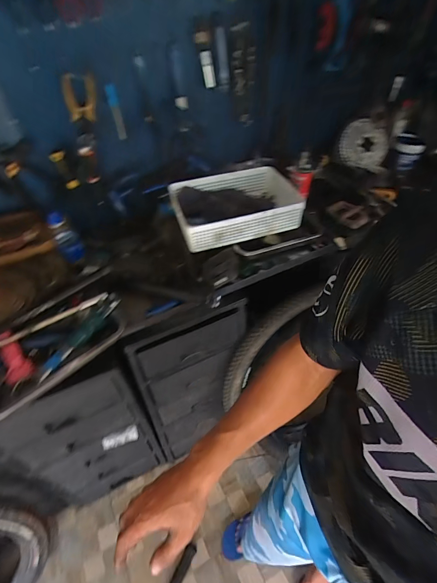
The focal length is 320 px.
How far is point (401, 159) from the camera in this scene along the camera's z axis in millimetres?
1128

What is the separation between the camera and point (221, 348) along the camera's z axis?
1.004 m

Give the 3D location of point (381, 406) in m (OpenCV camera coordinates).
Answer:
(0.118, 0.083, 0.232)

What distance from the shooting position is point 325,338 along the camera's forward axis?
0.342m

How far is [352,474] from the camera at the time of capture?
1.152 ft

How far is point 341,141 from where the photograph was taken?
1.133m

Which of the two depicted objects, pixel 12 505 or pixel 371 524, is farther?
pixel 12 505

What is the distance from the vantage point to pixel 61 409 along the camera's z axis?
79.2 cm

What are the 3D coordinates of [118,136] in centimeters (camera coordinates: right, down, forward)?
(-27.0, -41.7, 85.8)

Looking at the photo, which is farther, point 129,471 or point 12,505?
point 129,471

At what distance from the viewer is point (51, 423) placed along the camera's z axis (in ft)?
2.653

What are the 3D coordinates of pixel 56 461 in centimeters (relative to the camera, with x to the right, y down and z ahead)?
(-47.2, 49.7, 93.1)

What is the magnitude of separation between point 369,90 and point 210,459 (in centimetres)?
124.7

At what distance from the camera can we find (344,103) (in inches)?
43.10

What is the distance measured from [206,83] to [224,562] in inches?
58.73

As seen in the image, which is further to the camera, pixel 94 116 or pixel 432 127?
pixel 432 127

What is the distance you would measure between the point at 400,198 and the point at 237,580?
1.336 m

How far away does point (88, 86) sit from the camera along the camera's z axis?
74.3 centimetres

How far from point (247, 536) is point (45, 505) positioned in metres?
0.744

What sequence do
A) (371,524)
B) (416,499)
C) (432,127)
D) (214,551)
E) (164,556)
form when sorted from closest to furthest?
(416,499) → (371,524) → (164,556) → (214,551) → (432,127)

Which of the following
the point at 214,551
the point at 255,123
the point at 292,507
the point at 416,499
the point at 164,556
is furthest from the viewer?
the point at 214,551

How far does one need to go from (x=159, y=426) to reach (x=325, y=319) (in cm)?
93.9

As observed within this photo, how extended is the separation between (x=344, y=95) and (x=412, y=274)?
3.672 feet
